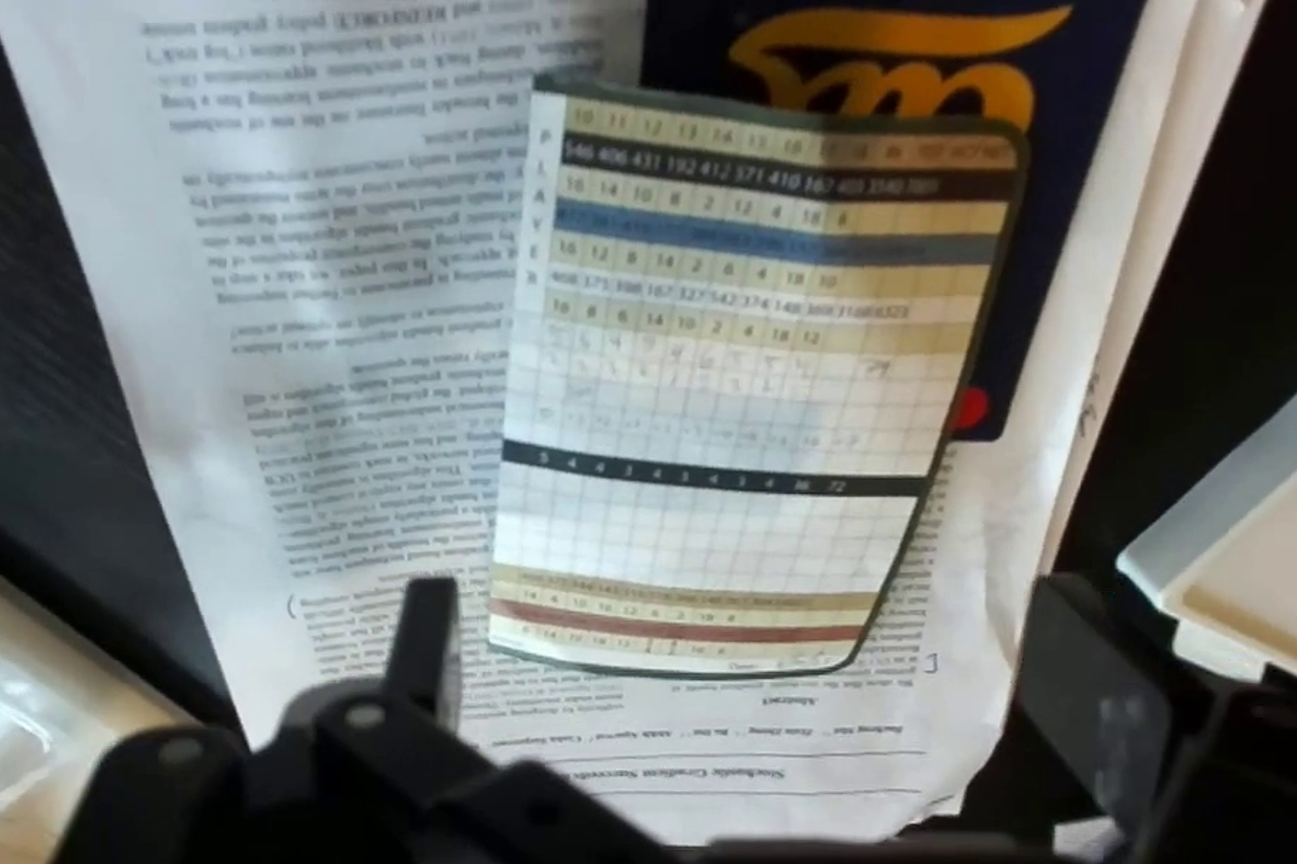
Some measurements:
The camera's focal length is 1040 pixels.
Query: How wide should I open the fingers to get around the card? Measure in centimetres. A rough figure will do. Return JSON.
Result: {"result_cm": 10}
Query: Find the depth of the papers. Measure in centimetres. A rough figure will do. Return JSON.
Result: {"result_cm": 24}
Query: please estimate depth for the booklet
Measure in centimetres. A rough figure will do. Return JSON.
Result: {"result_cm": 19}
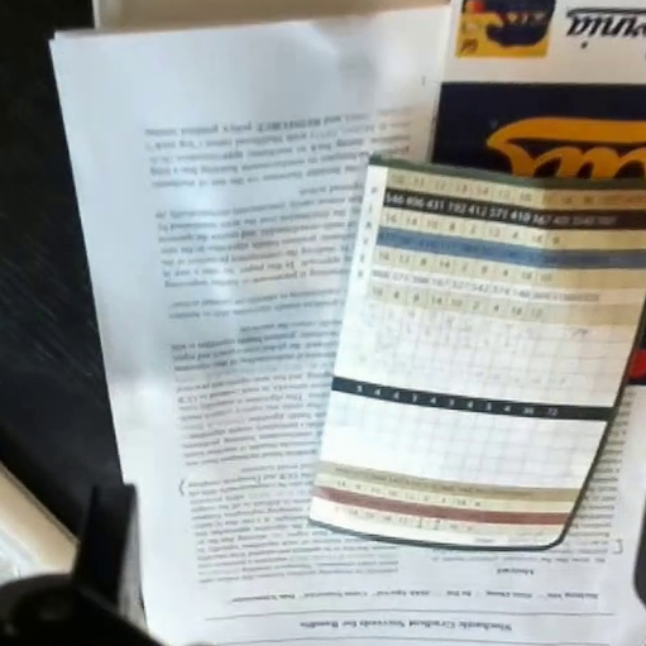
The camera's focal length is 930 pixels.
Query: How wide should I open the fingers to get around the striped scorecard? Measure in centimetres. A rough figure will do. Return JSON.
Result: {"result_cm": 10}
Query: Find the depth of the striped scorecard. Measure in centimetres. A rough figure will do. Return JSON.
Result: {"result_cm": 32}
